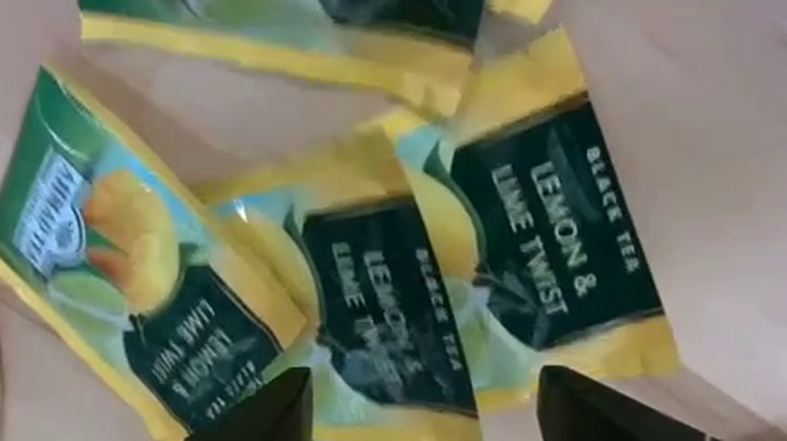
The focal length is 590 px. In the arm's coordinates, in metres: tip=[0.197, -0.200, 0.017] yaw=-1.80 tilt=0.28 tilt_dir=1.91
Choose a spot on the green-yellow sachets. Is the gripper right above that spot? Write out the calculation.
Green-yellow sachets: at (386, 312)
Going straight down, the gripper lands at: (454, 347)
Offset right in the image ≈ -0.015 m
Offset up in the image ≈ 0.006 m
Image right, in the arm's axes = (cos(yaw), sin(yaw)) = (cos(-1.80), sin(-1.80)) = (-0.227, -0.974)
Image up, in the arm's axes = (-sin(yaw), cos(yaw)) = (0.974, -0.227)
Move = offset right × image right + offset up × image up = -0.015 × (-0.227, -0.974) + 0.006 × (0.974, -0.227) = (0.009, 0.013) m
Target = tip + move = (0.197, -0.200) + (0.009, 0.013) = (0.206, -0.187) m
Distance to move = √(0.009² + 0.013²) = 0.016 m
Lined up (within 0.02 m)? 0.016 < 0.02, so yes
